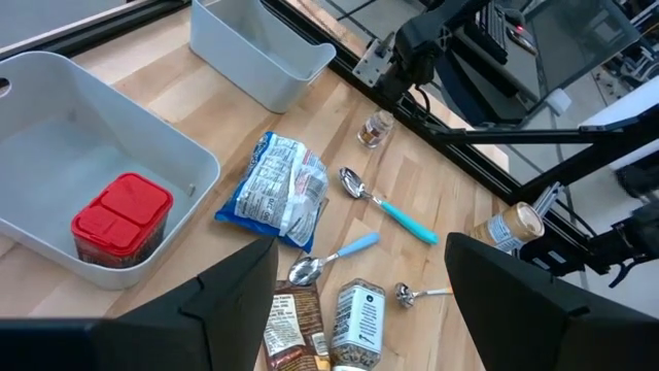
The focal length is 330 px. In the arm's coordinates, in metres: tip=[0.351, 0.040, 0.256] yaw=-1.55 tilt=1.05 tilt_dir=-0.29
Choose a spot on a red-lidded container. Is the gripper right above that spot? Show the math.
Red-lidded container: at (117, 226)
Where the gripper would land: (204, 360)
Gap right in the picture ≈ -0.097 m
Gap up in the picture ≈ 0.073 m
Picture right, in the arm's axes = (cos(yaw), sin(yaw)) = (cos(-1.55), sin(-1.55)) = (0.021, -1.000)
Picture up, in the arm's axes = (-sin(yaw), cos(yaw)) = (1.000, 0.021)
Move = gap right × picture right + gap up × picture up = -0.097 × (0.021, -1.000) + 0.073 × (1.000, 0.021) = (0.071, 0.099) m
New position = tip + move = (0.351, 0.040) + (0.071, 0.099) = (0.422, 0.139) m
Length of the move = √(0.071² + 0.099²) = 0.122 m
Lined up (within 0.02 m)? 0.122 ≥ 0.02, so no
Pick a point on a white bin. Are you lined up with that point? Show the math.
White bin: at (80, 137)
Where the gripper would land: (204, 360)
Gap right in the picture ≈ -0.173 m
Gap up in the picture ≈ 0.198 m
Picture right, in the arm's axes = (cos(yaw), sin(yaw)) = (cos(-1.55), sin(-1.55)) = (0.021, -1.000)
Picture up, in the arm's axes = (-sin(yaw), cos(yaw)) = (1.000, 0.021)
Move = gap right × picture right + gap up × picture up = -0.173 × (0.021, -1.000) + 0.198 × (1.000, 0.021) = (0.194, 0.177) m
New position = tip + move = (0.351, 0.040) + (0.194, 0.177) = (0.545, 0.217) m
Length of the move = √(0.194² + 0.177²) = 0.263 m
Lined up (within 0.02 m)? 0.263 ≥ 0.02, so no
